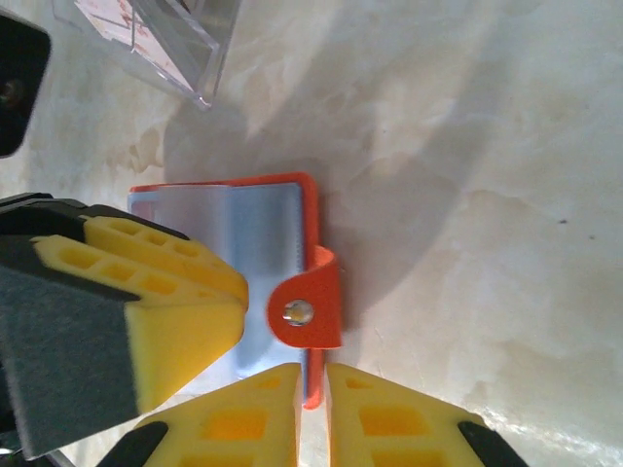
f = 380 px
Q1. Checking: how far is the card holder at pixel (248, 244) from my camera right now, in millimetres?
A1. 174 mm.

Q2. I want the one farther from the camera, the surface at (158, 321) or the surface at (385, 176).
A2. The surface at (385, 176).

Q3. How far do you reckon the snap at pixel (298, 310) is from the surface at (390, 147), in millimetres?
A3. 70 mm.

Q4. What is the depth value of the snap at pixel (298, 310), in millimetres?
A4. 137 mm.

